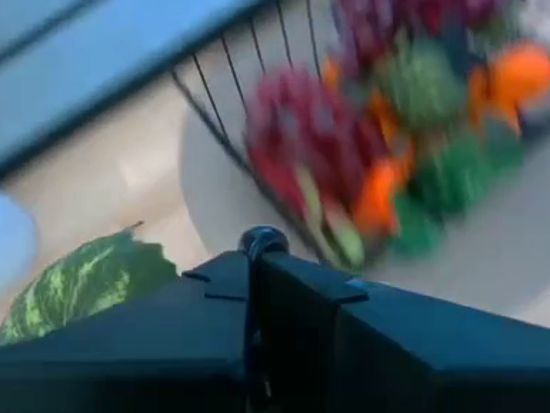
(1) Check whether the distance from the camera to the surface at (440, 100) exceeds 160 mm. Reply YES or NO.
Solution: YES
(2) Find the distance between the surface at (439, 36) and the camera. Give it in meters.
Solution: 0.335
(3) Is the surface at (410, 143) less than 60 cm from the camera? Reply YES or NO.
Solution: YES
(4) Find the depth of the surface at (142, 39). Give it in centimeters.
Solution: 155.9
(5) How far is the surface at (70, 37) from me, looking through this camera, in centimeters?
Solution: 160.4
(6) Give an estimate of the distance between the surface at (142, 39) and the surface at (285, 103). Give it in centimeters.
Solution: 138.5
